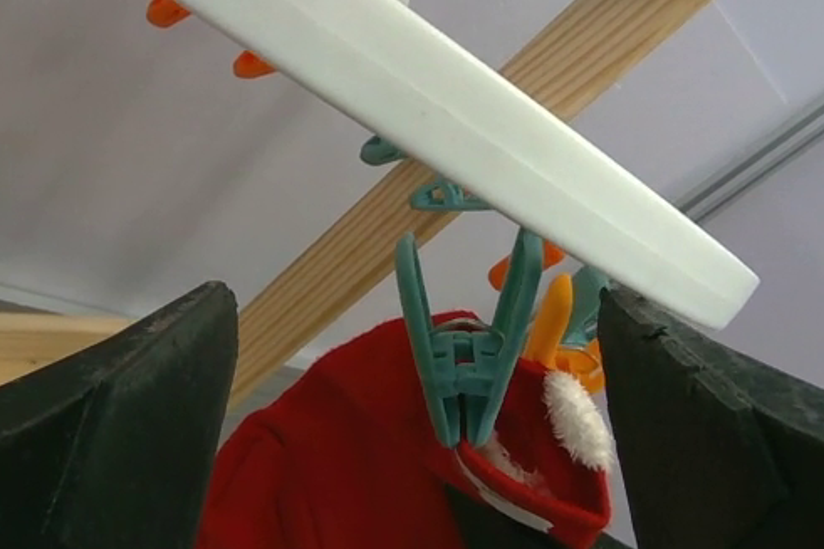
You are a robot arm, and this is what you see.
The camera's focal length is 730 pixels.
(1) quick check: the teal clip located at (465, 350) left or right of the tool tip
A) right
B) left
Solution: A
